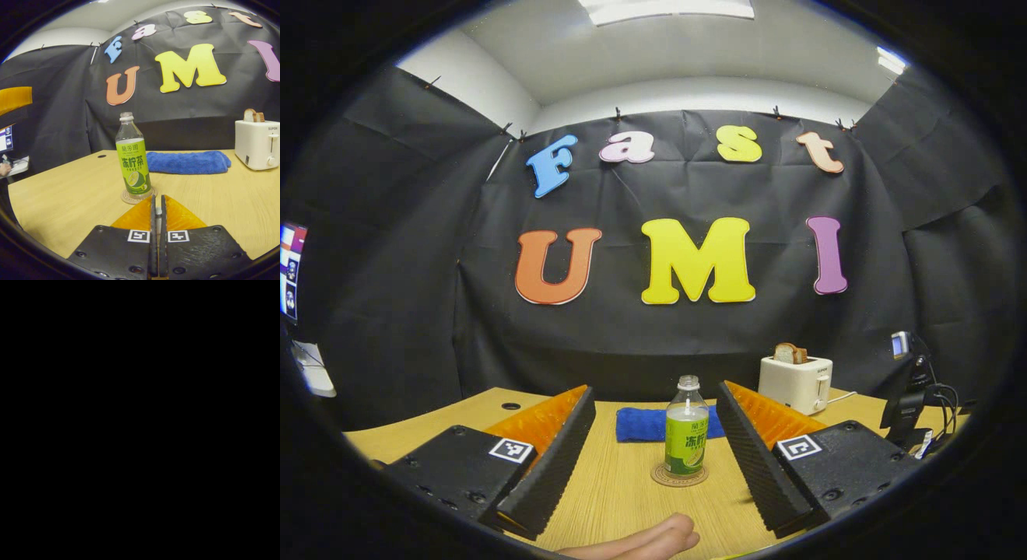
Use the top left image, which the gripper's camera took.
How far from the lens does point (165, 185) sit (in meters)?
0.302

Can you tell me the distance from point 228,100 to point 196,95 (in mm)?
148

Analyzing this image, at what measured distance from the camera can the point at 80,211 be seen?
219 millimetres

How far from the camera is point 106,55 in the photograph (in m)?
0.876

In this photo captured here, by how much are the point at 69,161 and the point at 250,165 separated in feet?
3.464

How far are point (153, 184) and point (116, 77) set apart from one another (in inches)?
33.05

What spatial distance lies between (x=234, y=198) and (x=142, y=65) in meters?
0.854

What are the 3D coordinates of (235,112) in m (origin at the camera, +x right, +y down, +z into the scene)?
(0.395, -0.139, 0.401)

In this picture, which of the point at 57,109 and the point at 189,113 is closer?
the point at 189,113

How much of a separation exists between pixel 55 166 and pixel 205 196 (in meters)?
1.000

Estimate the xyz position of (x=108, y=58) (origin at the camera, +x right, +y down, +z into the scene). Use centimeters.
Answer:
(-31.3, -80.5, 85.6)

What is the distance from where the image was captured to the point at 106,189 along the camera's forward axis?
1.054 ft

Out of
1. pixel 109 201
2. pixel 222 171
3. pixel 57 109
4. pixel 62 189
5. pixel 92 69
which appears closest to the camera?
pixel 109 201

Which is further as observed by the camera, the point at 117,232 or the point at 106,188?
the point at 106,188

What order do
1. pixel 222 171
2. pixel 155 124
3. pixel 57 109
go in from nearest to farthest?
pixel 222 171 < pixel 155 124 < pixel 57 109

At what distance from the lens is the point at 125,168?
248mm

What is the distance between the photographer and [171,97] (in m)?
0.573

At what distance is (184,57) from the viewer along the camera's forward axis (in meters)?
0.495

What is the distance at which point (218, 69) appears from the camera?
1.315ft

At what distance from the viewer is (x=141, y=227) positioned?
0.252 feet

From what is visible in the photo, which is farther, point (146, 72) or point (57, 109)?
point (57, 109)

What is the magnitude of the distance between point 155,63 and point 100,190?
750mm

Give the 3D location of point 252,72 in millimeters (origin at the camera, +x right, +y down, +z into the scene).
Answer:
(459, -346, 287)
